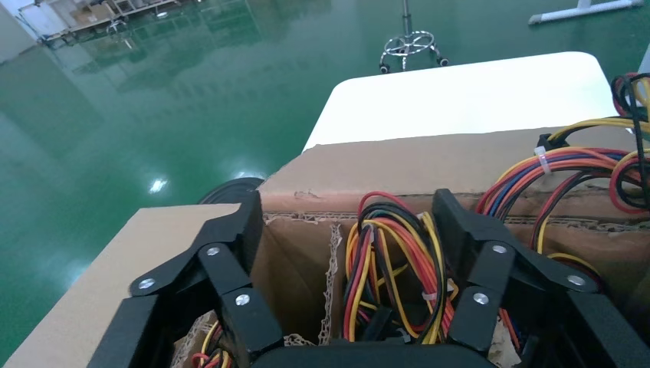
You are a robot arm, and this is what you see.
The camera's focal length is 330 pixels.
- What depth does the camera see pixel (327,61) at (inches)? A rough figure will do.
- 105 inches from the camera.
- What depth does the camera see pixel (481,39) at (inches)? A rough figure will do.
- 82 inches from the camera.
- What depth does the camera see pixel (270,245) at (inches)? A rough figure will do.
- 10 inches from the camera.
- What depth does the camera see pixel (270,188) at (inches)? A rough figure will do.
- 10 inches from the camera.
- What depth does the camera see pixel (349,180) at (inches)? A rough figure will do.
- 9 inches from the camera.
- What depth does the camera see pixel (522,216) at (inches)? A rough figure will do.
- 7 inches from the camera.
